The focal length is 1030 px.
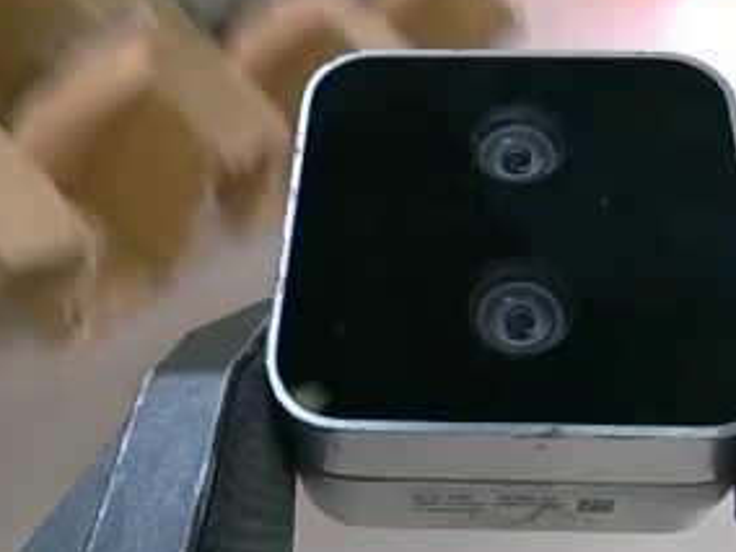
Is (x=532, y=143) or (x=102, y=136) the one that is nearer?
(x=532, y=143)

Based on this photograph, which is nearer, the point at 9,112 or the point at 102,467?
the point at 102,467

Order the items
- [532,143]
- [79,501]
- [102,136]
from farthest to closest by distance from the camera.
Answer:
[102,136] > [532,143] > [79,501]

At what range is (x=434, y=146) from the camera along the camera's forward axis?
0.311ft

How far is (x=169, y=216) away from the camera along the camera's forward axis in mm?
161

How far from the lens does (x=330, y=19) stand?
0.186 m

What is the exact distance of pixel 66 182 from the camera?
160 mm

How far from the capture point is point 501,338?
0.083 m

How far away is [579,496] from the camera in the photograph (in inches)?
3.46

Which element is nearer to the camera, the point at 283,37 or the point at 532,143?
the point at 532,143

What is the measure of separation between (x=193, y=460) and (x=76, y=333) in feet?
0.287

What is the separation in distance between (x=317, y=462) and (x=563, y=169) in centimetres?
3.4

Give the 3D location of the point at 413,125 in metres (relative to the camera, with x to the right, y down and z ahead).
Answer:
(0.004, -0.014, 0.096)

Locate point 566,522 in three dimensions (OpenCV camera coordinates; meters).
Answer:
(0.018, 0.022, 0.093)

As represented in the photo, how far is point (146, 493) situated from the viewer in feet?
0.219

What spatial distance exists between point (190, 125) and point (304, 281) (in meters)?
0.080

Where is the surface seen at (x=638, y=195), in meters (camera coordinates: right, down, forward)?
(0.024, -0.007, 0.090)

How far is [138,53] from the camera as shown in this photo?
0.160 m

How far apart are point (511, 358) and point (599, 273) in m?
0.011

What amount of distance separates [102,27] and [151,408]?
10.1cm

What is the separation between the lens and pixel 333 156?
9.5cm

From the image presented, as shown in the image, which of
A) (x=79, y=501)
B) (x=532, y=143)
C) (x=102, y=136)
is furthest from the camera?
(x=102, y=136)
